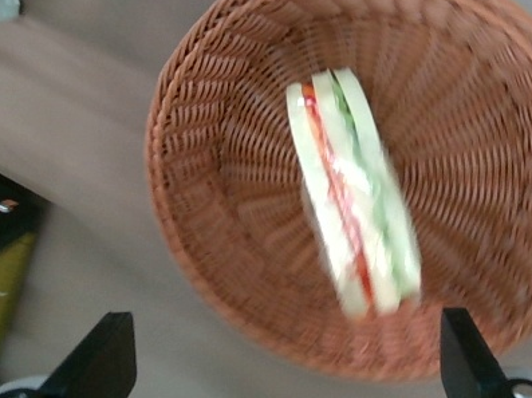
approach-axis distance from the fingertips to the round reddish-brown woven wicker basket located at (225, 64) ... 19.8 centimeters
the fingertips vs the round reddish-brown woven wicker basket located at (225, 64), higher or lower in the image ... lower
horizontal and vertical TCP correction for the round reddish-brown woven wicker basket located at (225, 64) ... 5.2 centimeters left, 6.2 centimeters up
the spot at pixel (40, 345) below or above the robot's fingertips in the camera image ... below
